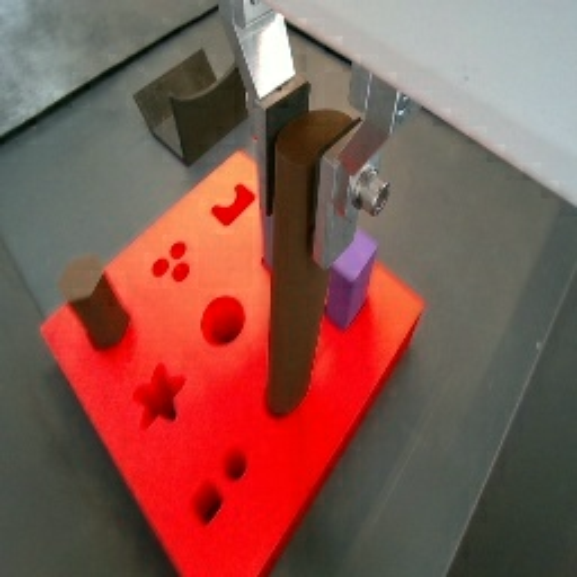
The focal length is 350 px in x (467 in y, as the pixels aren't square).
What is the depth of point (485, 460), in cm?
28.4
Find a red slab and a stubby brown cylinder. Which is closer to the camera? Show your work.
Red slab: pixel (224, 483), depth ≈ 23.5 cm
Stubby brown cylinder: pixel (298, 285), depth ≈ 16.0 cm
Depths: 16.0 < 23.5
Closer to the camera: stubby brown cylinder
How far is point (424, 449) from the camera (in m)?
0.289
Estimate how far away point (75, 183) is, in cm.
44.5
